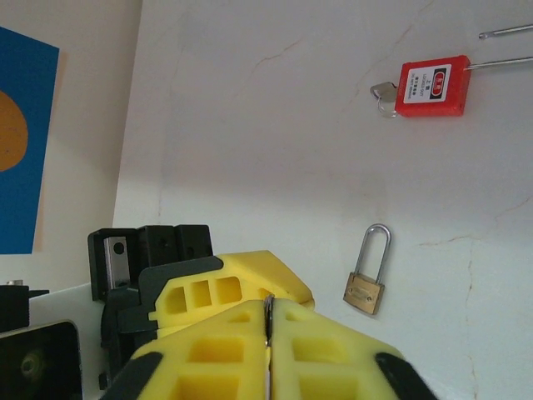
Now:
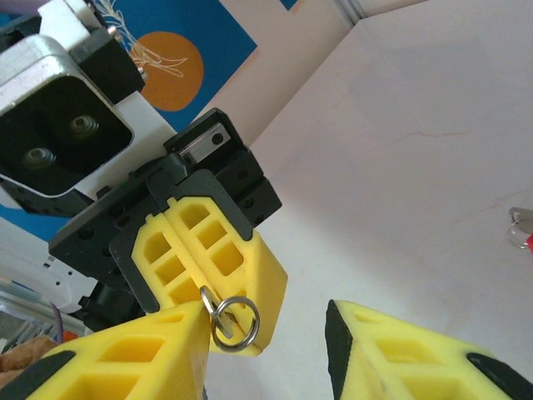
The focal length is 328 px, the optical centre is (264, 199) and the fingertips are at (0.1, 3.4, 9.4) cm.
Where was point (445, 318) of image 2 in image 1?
[373, 209]
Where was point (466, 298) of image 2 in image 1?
[380, 182]
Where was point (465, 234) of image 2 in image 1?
[350, 129]
